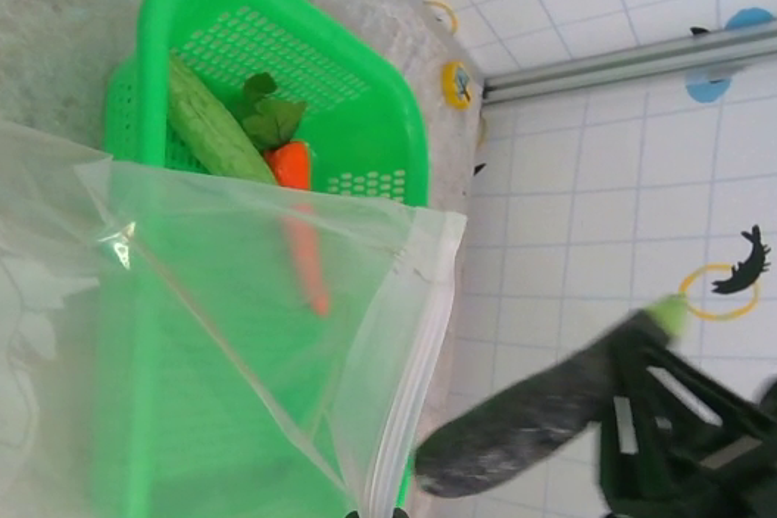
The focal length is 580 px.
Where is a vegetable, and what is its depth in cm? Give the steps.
Location: (214, 136)
Opposite edges: (187, 147), (230, 113)
Size in pixels = √((230 - 187)² + (147 - 113)²) = 55 px
Actual size ≈ 3.6 cm
Depth = focal length · actual size / size in pixels = 580 · 3.6 / 55 = 38.0 cm
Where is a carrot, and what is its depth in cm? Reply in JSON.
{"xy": [289, 162], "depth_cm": 42.6}
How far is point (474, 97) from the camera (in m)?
0.771
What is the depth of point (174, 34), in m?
0.335
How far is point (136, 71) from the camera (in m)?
0.271
